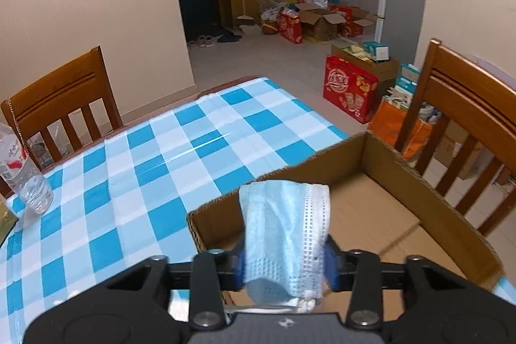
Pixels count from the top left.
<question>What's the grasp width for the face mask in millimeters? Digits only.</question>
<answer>36</answer>
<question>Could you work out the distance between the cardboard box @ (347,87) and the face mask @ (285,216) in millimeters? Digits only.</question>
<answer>1652</answer>
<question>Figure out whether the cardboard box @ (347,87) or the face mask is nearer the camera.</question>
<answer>face mask</answer>
